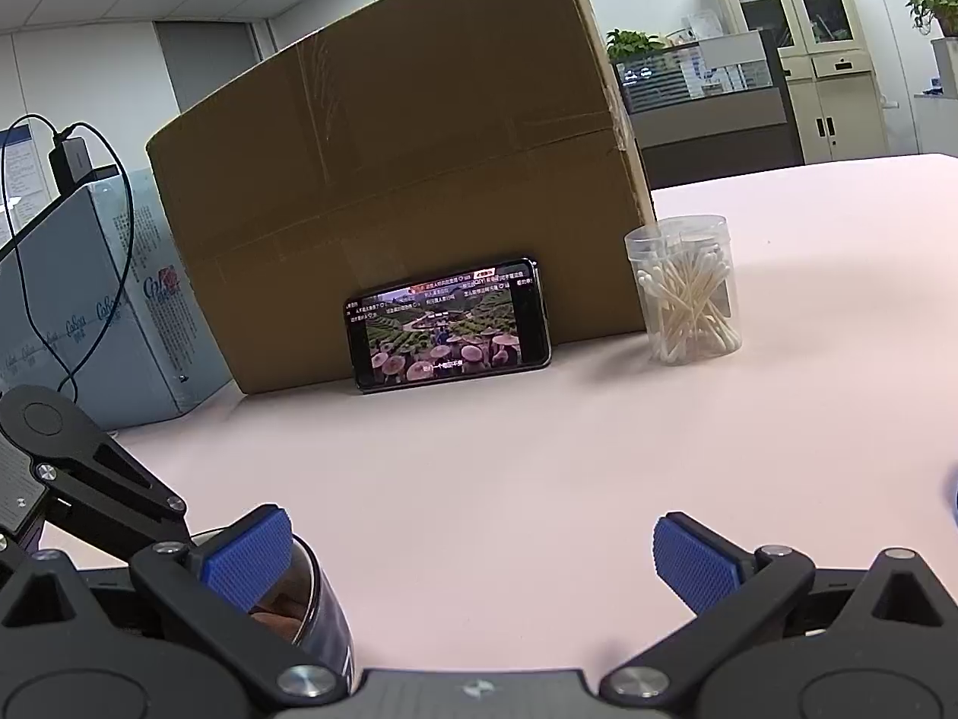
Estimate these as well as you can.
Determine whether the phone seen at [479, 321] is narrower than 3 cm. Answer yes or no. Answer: No.
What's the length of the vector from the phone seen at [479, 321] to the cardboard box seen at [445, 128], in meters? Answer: The segment joining the phone seen at [479, 321] and the cardboard box seen at [445, 128] has a length of 0.147 m.
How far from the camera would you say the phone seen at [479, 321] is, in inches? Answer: The phone seen at [479, 321] appears at a camera distance of 16.6 in.
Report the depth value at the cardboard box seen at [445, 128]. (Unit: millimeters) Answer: From where the picture was taken, the cardboard box seen at [445, 128] is about 391 mm away.
